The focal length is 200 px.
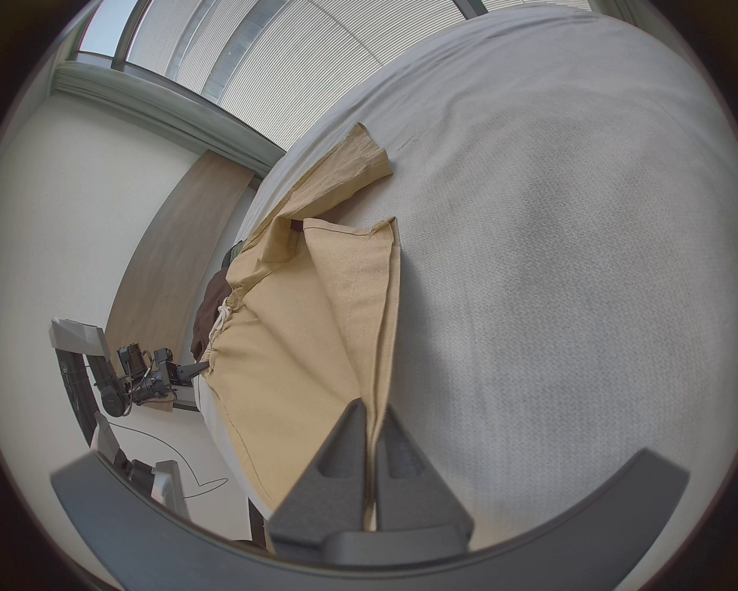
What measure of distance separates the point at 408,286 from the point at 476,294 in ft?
0.153

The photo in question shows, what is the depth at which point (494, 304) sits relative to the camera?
0.301 feet

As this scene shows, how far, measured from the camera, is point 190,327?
29.62 inches

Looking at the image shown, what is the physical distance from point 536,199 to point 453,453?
0.475ft

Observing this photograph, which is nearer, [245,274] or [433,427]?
[433,427]

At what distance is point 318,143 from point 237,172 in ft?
3.351

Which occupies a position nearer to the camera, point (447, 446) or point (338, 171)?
point (447, 446)

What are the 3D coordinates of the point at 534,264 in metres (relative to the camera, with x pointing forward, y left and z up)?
(0.082, -0.084, 0.016)

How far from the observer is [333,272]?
0.144 meters

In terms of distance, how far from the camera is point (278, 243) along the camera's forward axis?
0.749ft

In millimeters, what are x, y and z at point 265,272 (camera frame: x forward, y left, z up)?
(271, 150, 33)

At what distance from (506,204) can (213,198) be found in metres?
1.417

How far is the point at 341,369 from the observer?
0.440 ft

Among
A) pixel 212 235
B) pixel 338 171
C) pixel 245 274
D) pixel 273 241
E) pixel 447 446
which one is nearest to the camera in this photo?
pixel 447 446

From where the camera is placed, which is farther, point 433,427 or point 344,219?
point 344,219

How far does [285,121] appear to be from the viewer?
935mm

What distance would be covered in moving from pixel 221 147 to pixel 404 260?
1.536 meters

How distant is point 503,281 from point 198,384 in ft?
3.280

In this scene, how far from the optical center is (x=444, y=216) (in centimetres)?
13.0

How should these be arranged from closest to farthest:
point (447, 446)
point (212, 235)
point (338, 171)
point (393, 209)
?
point (447, 446), point (393, 209), point (338, 171), point (212, 235)

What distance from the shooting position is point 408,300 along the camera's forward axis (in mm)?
131

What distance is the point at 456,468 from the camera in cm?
7.4

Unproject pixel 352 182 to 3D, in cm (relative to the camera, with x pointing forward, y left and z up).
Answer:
(18.7, 1.6, 11.5)
